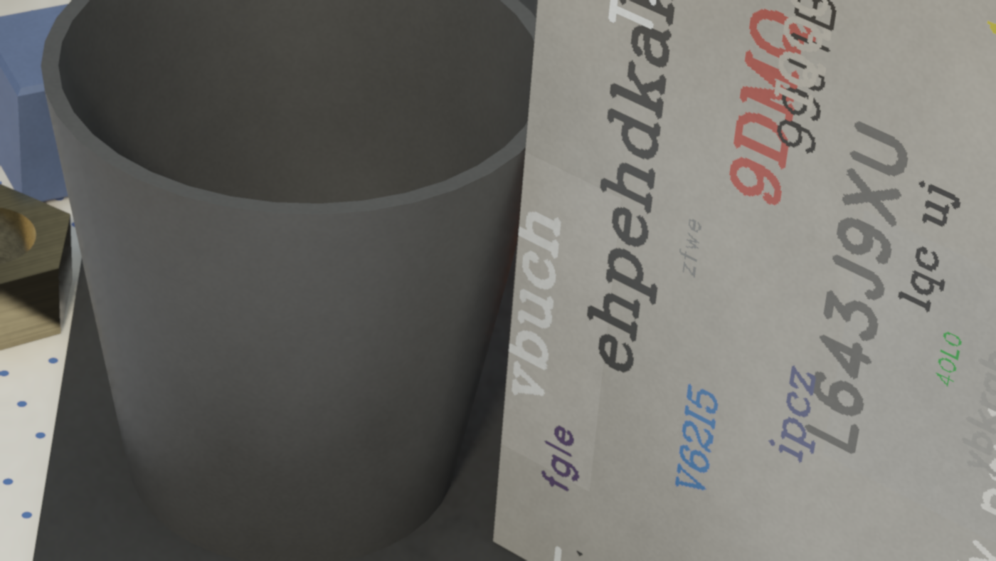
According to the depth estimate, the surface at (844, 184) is 0.453 m from the camera.
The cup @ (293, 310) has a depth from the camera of 0.490 m.
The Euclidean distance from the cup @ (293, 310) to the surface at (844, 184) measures 0.098 m.
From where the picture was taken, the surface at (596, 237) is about 0.492 m away.
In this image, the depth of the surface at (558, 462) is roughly 0.525 m.
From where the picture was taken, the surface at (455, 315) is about 0.508 m away.
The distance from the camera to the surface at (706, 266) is 0.479 m.
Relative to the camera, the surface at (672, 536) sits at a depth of 0.515 m.
